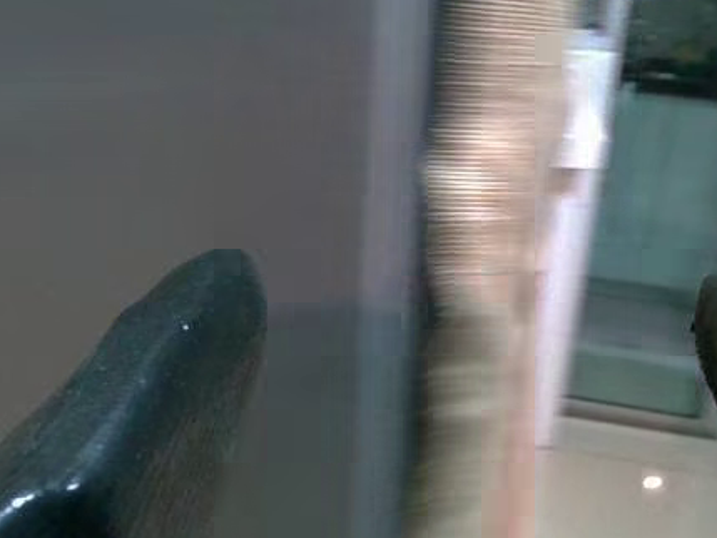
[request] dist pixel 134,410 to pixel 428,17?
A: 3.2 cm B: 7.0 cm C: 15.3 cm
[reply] C: 15.3 cm
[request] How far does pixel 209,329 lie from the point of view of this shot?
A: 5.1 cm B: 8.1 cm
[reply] B: 8.1 cm
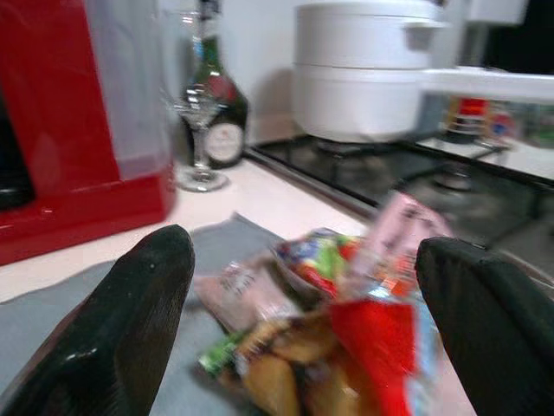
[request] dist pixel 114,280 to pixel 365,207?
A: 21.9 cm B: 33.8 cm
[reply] B: 33.8 cm
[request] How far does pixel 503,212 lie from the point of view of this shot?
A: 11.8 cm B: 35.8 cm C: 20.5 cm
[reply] B: 35.8 cm
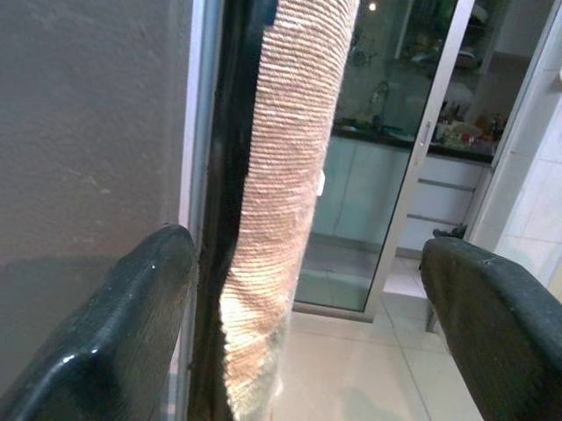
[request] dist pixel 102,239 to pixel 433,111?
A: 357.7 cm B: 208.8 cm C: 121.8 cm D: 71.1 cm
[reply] C: 121.8 cm
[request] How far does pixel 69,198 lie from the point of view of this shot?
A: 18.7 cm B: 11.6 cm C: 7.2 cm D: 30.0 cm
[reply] B: 11.6 cm
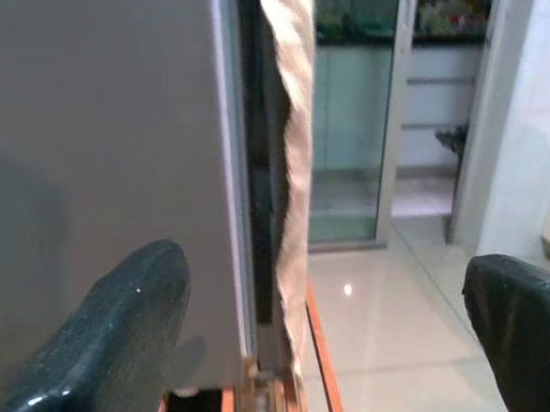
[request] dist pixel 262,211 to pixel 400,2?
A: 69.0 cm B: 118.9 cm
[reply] B: 118.9 cm
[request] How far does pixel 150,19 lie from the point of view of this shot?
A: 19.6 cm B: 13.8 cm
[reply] A: 19.6 cm
